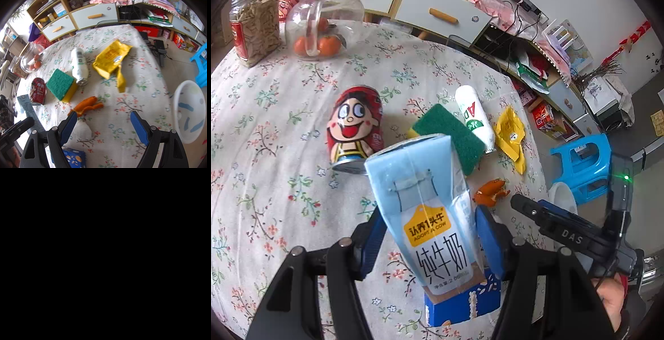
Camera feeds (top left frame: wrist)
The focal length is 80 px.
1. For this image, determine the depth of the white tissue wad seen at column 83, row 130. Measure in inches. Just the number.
5.7
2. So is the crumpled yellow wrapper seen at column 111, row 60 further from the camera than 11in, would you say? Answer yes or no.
No.
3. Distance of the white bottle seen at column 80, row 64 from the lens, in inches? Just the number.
6.6
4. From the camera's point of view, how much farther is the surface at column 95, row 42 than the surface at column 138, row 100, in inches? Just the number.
3.5
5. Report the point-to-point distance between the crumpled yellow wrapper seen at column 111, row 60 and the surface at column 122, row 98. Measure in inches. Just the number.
3.7
